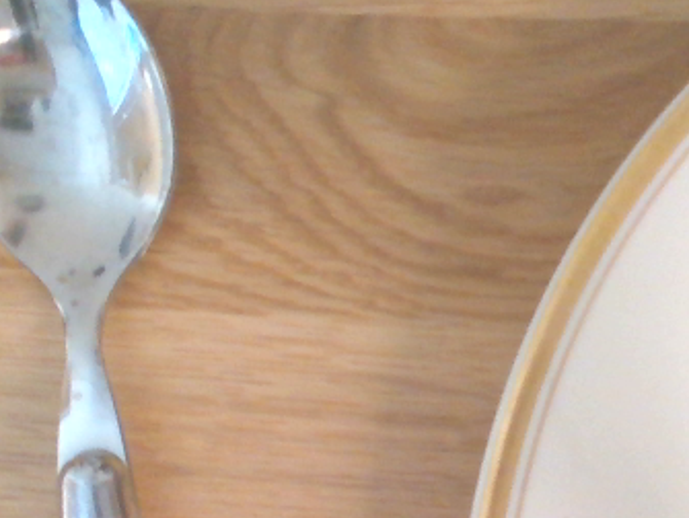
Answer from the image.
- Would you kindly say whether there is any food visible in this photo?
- No, there isn't any.
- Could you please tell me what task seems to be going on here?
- It may be setting or clearing a table, though no action is plainly under way.
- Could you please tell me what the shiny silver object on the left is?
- A metal spoon
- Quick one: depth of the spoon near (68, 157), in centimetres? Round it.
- 19 centimeters.
